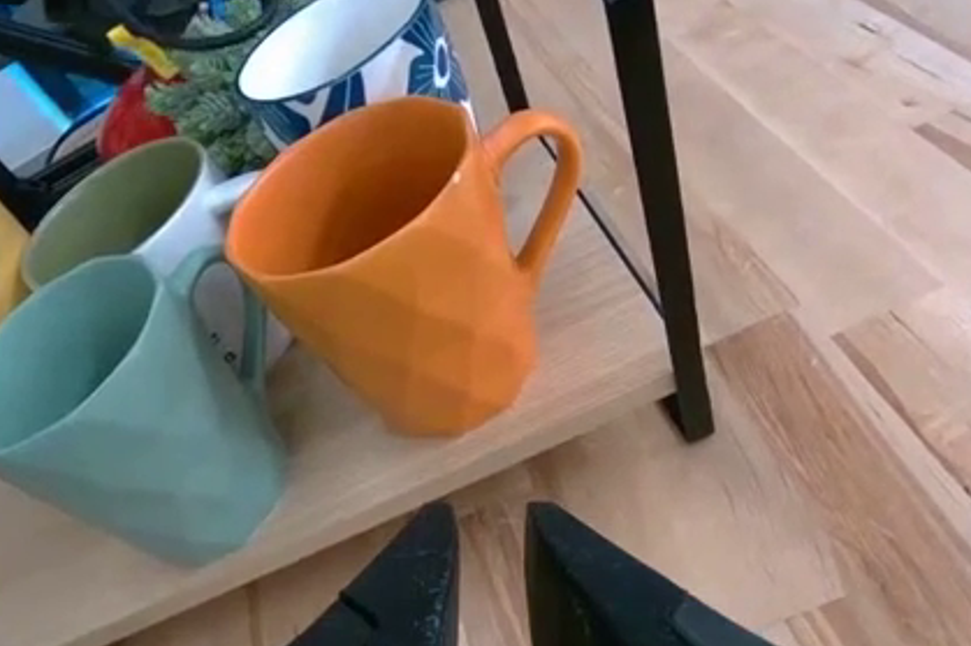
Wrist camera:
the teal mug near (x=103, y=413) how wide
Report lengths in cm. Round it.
I'd estimate 11 cm.

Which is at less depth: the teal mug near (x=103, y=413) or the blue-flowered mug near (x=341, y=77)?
It looks like the teal mug is nearer.

